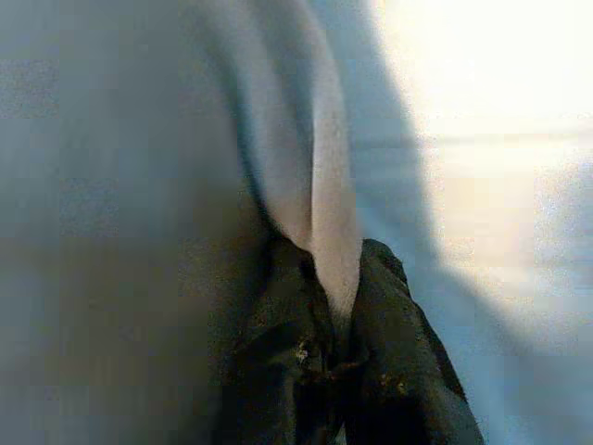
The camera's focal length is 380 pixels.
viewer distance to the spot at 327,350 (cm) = 6.3
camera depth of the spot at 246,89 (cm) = 7.3
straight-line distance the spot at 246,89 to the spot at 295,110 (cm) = 1.1
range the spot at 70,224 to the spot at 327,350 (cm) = 5.0
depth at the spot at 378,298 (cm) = 6.7
